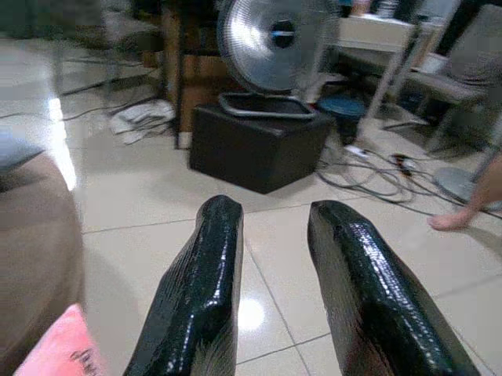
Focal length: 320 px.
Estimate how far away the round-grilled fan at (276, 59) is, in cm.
117.8
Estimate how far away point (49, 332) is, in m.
0.479
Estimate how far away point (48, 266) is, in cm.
55.0
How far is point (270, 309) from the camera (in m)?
0.933
